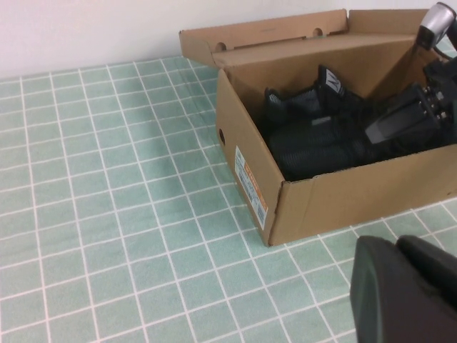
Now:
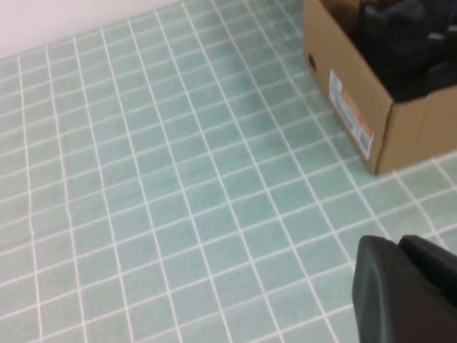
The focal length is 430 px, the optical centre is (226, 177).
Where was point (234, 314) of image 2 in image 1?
out of view
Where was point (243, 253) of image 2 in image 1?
[136, 317]
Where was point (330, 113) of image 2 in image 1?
[234, 184]
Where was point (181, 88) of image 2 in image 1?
[94, 146]
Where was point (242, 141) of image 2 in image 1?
[149, 203]
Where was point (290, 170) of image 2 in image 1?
[192, 235]
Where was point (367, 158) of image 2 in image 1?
[262, 229]
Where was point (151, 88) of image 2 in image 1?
[63, 142]
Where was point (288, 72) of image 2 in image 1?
[201, 143]
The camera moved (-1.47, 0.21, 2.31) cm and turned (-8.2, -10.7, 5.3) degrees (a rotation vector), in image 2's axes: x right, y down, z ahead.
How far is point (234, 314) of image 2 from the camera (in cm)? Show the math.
In image 1: out of view, so can't triangulate
Depth by eye ≈ 43.6 cm
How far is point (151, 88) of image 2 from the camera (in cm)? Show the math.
In image 1: (63, 142)
Lens distortion: small
With the camera's turn undone = (63, 142) rotated by (8.2, 10.7, -5.3) degrees = (142, 94)
Parallax in x = 142 - 151 = -9 px, too small to triangulate
Depth by eye ≈ 62.3 cm
